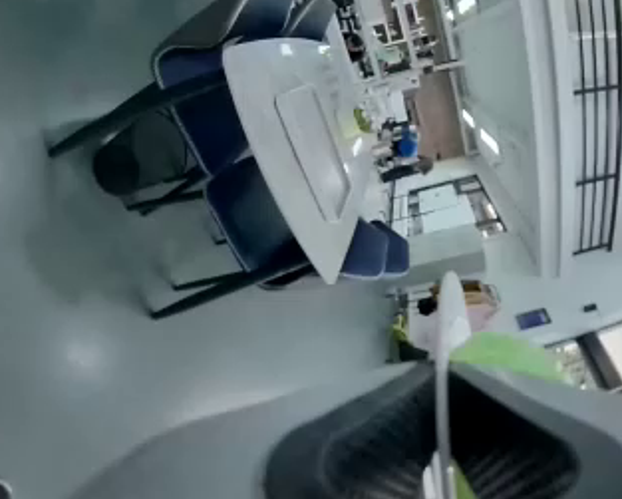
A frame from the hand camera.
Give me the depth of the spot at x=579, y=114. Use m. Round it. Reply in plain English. I'd estimate 2.4 metres.
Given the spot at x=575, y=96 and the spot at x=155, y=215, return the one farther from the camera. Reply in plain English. It's the spot at x=575, y=96.
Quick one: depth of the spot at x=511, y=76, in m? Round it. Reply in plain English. That's 3.0 metres.
